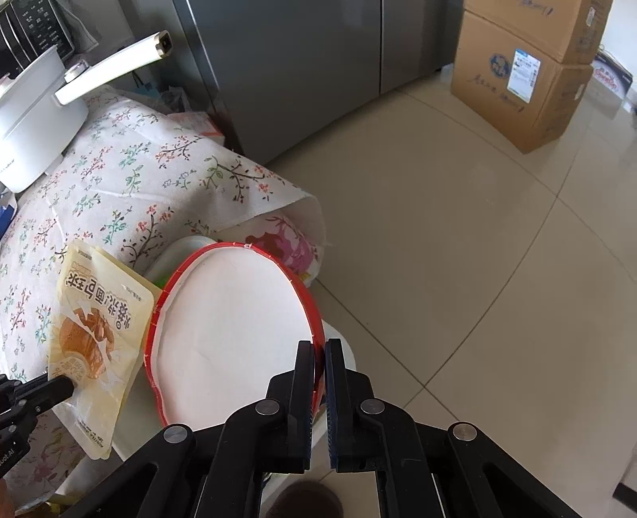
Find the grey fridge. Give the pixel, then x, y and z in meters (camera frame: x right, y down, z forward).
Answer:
(302,59), at (-0.031, -0.391, 0.431)

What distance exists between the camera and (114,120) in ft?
1.098

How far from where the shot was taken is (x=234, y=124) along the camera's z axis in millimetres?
443

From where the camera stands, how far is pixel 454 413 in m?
0.374

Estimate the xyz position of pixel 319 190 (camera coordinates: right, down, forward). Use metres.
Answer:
(0.000, -0.158, 0.578)

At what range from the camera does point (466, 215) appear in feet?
1.742

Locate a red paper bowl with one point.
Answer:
(235, 331)

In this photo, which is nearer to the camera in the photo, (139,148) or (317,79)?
(139,148)

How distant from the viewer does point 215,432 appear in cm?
6.6

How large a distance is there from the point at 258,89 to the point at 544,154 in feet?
2.673

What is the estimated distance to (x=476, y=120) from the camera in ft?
2.213

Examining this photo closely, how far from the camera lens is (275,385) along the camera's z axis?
0.281 feet

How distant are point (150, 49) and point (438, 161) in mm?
617

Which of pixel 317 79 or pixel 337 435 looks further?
pixel 317 79

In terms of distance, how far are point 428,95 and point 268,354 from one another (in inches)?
36.11

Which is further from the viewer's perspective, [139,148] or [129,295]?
[139,148]

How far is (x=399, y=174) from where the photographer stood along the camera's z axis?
22.93 inches

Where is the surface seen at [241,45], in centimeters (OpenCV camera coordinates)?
(-12.3, -35.1, 33.8)

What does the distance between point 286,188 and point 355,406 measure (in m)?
0.232
